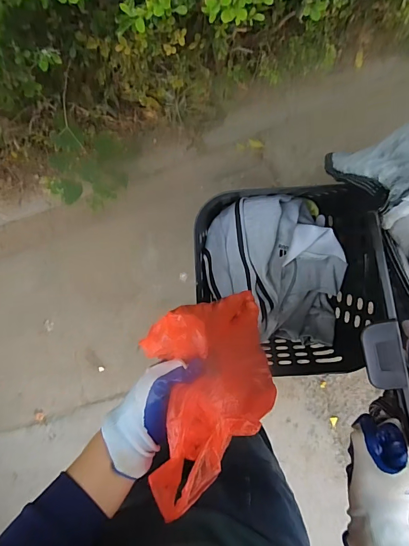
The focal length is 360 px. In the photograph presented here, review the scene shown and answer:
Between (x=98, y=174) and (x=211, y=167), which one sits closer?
(x=98, y=174)

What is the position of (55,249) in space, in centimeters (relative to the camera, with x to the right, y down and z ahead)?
(-56.0, -8.8, 137.4)

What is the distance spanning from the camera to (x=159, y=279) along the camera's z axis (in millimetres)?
1399

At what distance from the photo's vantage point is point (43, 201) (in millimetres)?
1306

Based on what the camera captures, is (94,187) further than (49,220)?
No

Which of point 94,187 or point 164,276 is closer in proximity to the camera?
point 94,187

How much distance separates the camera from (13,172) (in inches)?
47.94

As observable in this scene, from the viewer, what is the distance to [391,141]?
56.9cm

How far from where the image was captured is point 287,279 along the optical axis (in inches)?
28.98

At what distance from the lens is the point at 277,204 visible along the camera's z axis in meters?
0.681

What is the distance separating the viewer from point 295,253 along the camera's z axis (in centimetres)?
72.5

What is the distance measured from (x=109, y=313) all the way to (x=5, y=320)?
0.433 meters

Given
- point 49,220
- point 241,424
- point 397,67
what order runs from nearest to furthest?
point 241,424 → point 397,67 → point 49,220

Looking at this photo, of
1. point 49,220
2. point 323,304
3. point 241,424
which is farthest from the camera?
point 49,220

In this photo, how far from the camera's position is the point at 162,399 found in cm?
40.0

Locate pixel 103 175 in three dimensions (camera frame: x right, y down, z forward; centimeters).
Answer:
(-32.8, -31.6, 118.7)

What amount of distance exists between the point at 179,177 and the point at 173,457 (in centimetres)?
107.9

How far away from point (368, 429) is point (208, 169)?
1079 millimetres

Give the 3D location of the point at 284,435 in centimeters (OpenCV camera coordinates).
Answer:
(30.3, 61.3, 138.1)

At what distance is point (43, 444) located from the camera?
1462 millimetres

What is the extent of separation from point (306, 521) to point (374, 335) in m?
1.372

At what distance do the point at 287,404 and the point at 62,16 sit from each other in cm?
132.7

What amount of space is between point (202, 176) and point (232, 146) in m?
0.148
